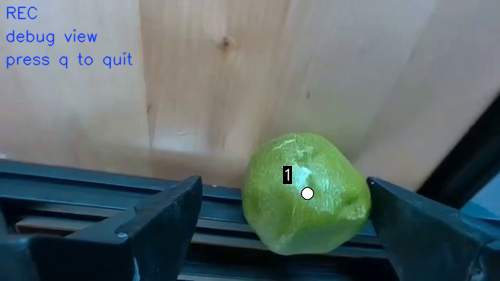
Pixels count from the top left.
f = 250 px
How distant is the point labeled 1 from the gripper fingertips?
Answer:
About 23 millimetres
